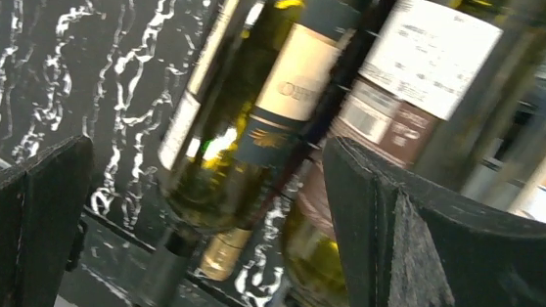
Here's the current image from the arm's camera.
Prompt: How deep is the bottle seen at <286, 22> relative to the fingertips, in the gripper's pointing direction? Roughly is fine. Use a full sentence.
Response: In the gripper's forward direction, the gap from the tips to the bottle seen at <286, 22> measures 9 cm.

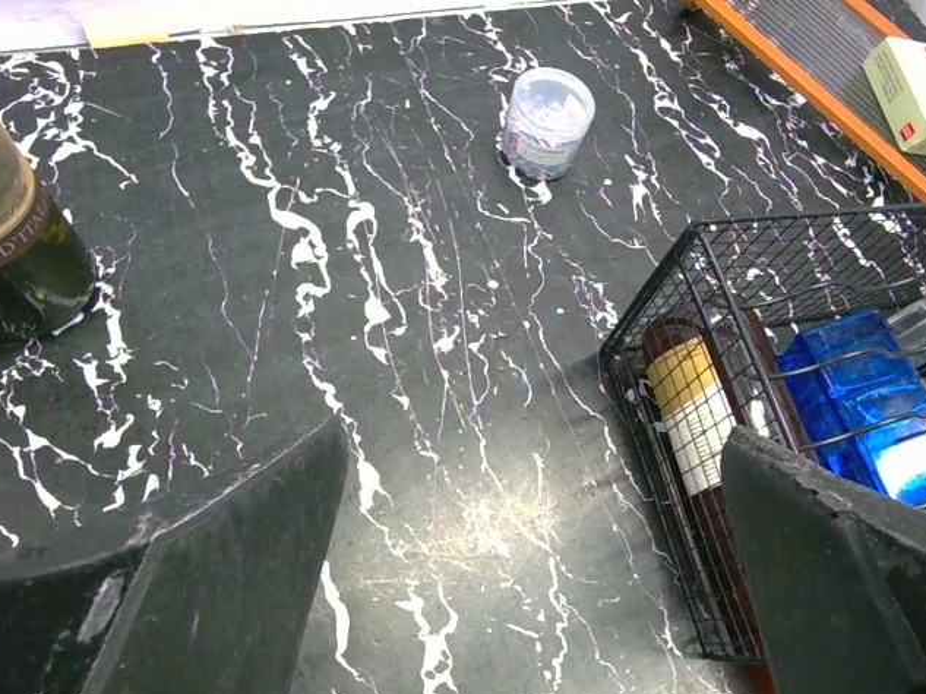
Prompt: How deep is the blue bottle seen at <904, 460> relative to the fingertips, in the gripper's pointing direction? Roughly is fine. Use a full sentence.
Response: In the gripper's forward direction, the gap from the tips to the blue bottle seen at <904, 460> measures 11 cm.

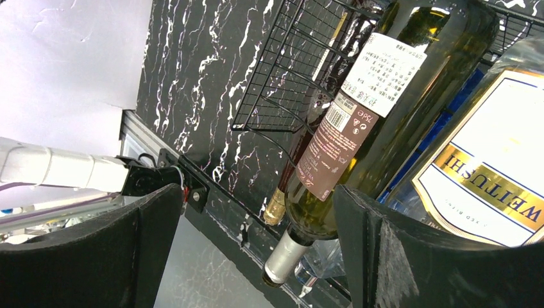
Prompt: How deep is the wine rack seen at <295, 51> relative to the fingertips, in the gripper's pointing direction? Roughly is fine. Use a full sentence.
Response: In the gripper's forward direction, the gap from the tips to the wine rack seen at <295, 51> measures 32 cm.

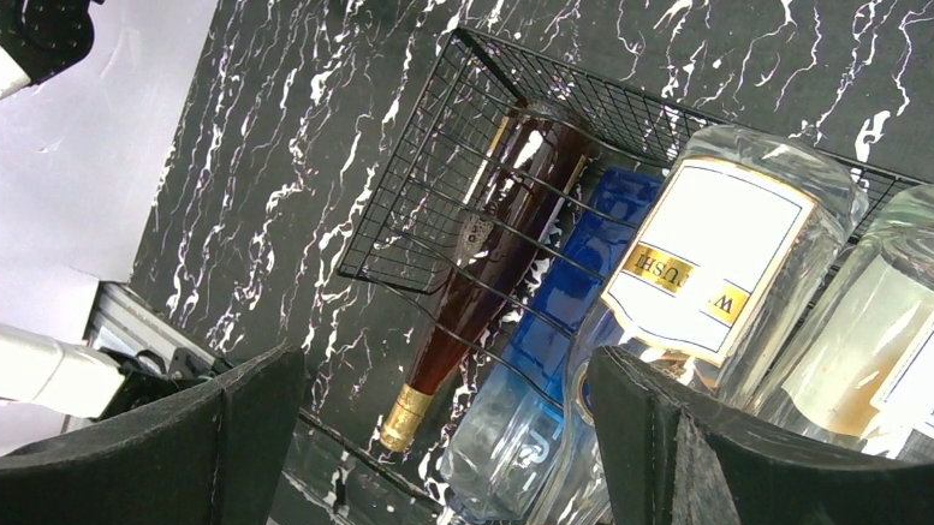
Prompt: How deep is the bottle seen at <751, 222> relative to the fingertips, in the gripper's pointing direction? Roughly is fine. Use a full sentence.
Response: In the gripper's forward direction, the gap from the tips to the bottle seen at <751, 222> measures 8 cm.

